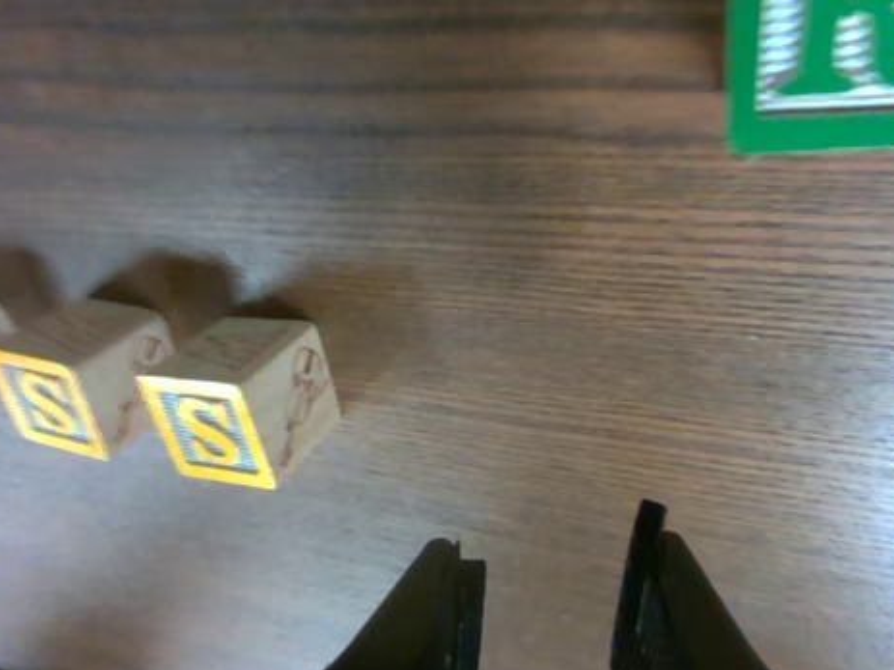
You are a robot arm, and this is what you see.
how wide would u say the yellow-faced cube at (242,404) is
Use centimetres. Round it. Answer: 4 centimetres.
Please report the distance between the lens and the yellow-faced cube at (242,404). Use centimetres. Round it. Answer: 14 centimetres.
